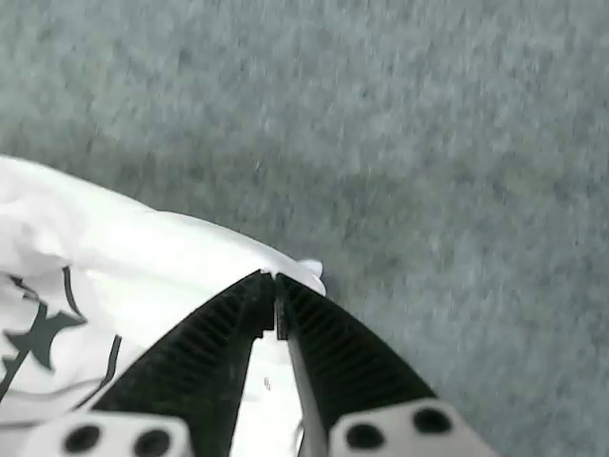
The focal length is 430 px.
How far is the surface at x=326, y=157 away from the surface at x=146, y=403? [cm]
16.7 centimetres
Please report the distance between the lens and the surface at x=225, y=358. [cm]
9.4 centimetres
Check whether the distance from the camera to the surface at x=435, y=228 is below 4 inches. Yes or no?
no
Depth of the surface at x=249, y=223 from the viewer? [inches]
9.2 inches
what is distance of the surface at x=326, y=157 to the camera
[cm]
22.8 centimetres
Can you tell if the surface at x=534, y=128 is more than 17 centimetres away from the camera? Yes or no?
yes
